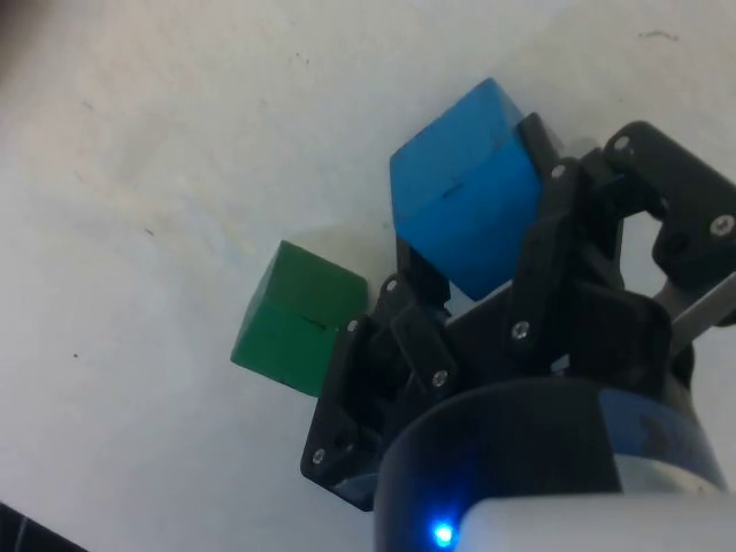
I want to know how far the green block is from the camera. 0.329 m
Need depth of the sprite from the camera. The camera can't see the sprite from here.
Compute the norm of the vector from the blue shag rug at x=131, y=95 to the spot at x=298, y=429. I don't see a blue shag rug.
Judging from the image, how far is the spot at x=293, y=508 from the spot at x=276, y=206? 0.248 m
